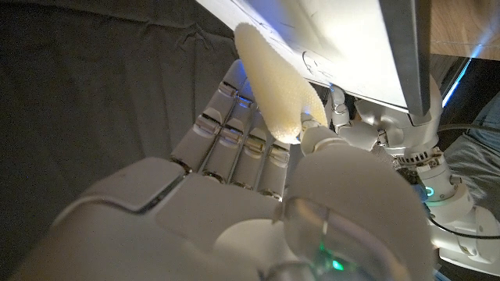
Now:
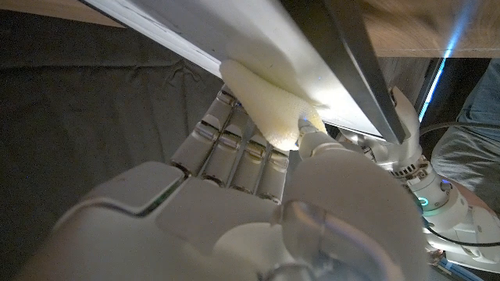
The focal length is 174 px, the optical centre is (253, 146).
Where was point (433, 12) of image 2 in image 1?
out of view
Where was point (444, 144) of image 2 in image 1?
[451, 153]
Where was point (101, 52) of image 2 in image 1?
[114, 2]
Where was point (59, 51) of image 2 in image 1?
out of view
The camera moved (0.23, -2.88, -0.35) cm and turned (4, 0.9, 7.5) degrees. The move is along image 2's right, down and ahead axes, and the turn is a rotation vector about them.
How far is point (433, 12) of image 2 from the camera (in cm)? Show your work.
Same point in image 1: out of view, so can't triangulate
Depth: about 14.4 cm
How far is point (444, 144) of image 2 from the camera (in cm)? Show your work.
Same point in image 1: (451, 153)
Lens distortion: small
With the camera's turn undone = (451, 153) rotated by (-4, -0.9, -7.5) degrees = (445, 140)
Shift in y = 140 - 144 = -4 px, too small to triangulate
Depth: about 101.6 cm
